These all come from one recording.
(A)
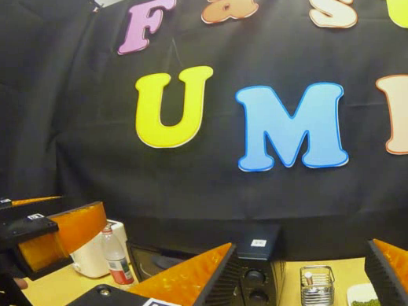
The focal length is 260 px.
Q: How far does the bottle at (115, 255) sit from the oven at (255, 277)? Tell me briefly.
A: Just about 36.0 cm.
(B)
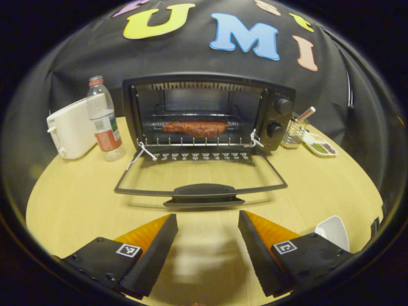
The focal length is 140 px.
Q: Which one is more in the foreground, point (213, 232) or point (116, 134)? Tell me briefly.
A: point (213, 232)
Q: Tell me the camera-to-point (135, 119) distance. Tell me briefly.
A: I'd estimate 24.4 cm.
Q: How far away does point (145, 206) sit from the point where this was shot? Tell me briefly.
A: The depth is 18.9 cm.
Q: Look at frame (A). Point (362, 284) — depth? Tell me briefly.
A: About 43.0 cm.
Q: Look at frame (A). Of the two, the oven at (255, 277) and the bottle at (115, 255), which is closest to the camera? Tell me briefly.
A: Closer: the oven
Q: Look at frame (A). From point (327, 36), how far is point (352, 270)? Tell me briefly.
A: It comes to 86.8 cm.
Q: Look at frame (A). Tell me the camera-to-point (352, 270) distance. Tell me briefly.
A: Close to 53.6 cm.
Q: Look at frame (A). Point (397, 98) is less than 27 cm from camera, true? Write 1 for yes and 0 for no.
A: 0
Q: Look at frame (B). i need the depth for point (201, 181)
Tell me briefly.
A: Depth: 24.4 cm.
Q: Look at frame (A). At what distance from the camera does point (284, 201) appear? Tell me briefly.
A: Somewhere near 73.1 cm.
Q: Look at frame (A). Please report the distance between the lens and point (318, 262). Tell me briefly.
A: Roughly 64.7 cm.
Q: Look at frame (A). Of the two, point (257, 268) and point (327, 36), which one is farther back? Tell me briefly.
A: Point (327, 36) is further away.
